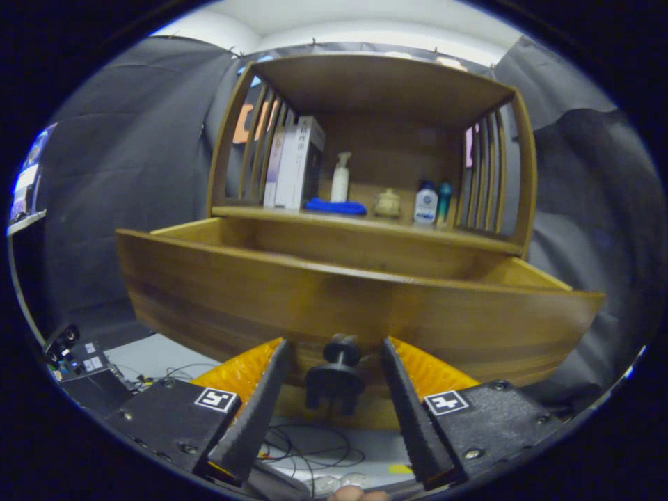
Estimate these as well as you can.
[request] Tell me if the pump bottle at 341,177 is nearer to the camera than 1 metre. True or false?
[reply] true
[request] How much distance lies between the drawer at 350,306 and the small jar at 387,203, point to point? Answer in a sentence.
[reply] The distance separating the drawer at 350,306 and the small jar at 387,203 is roughly 0.473 metres.
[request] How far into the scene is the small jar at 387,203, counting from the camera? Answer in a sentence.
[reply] The camera depth at the small jar at 387,203 is 0.554 metres.
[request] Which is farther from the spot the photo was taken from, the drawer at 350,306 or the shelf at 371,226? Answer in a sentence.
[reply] Out of the drawer at 350,306 and the shelf at 371,226, the one further from the camera is the shelf.
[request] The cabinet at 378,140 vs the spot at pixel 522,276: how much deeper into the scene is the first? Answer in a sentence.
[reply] In this image, the cabinet at 378,140 is behind the spot at pixel 522,276 by roughly 0.374 metres.
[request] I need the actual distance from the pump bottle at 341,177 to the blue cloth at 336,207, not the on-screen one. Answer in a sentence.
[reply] As the crow flies, the pump bottle at 341,177 to the blue cloth at 336,207 is 0.126 metres.
